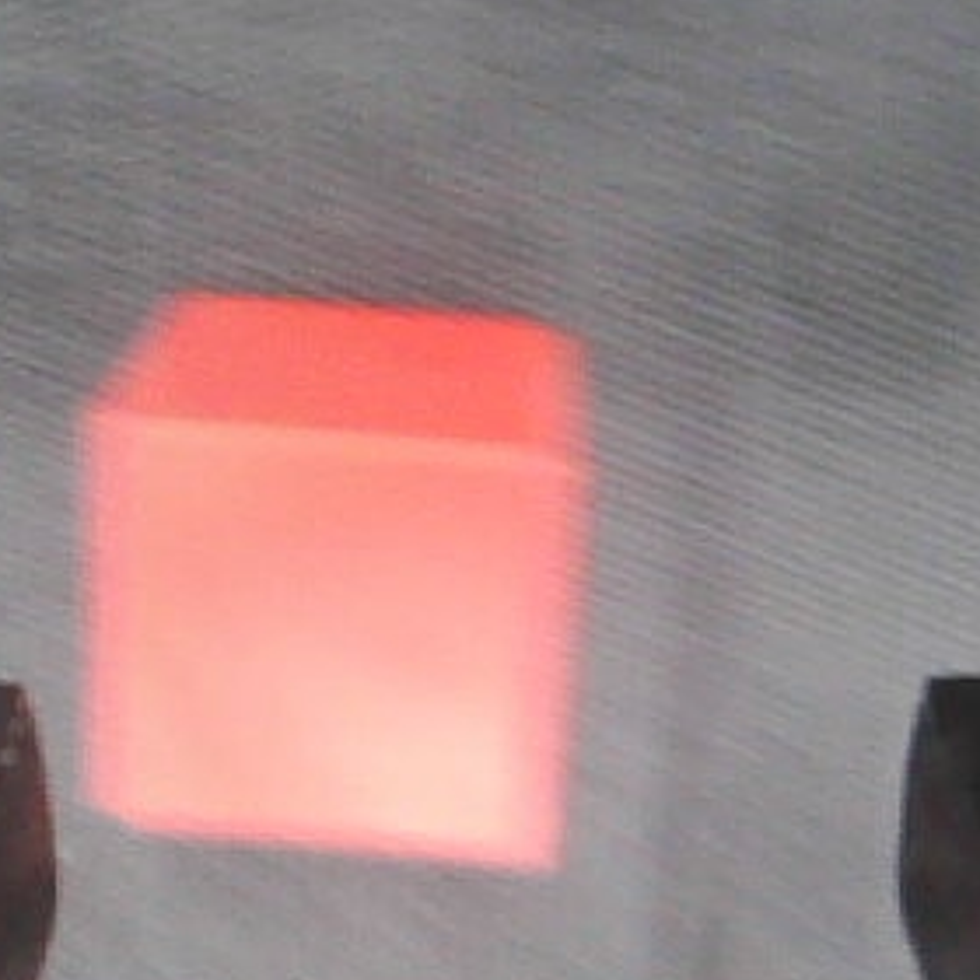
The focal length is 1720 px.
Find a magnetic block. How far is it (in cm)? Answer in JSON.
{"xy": [334, 495], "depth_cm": 12.9}
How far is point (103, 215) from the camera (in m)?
0.154
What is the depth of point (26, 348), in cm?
15.8
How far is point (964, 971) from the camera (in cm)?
10.6
